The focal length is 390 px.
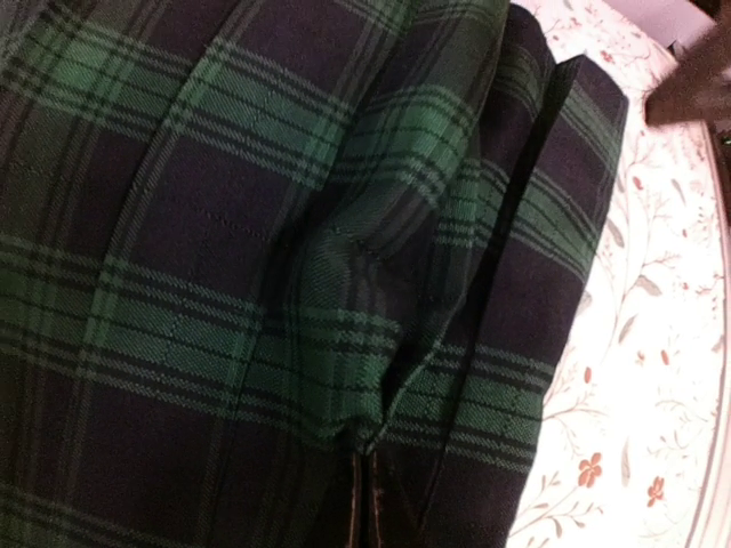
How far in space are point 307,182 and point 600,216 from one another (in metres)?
0.14

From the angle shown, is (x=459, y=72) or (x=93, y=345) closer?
(x=93, y=345)

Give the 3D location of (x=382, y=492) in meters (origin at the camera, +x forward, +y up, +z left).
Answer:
(0.072, -0.046, -0.004)

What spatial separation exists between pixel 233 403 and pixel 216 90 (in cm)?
10.0

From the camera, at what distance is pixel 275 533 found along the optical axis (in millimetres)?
96

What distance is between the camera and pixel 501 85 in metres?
0.16

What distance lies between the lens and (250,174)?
0.387 feet

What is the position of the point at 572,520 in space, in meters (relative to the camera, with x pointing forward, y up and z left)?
(0.140, -0.120, -0.100)

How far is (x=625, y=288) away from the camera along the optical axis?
18.6cm

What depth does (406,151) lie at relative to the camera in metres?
0.11

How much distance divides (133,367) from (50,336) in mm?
29

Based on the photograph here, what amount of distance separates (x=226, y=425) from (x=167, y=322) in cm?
3.5

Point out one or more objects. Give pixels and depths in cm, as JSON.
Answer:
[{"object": "tartan garment", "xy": [286, 228], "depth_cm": 12.1}]

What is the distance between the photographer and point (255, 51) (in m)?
0.12

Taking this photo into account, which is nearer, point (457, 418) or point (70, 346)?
point (70, 346)

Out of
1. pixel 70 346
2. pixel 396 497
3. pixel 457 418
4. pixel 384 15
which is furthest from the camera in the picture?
pixel 384 15

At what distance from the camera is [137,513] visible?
0.09 meters

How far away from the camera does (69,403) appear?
88 mm
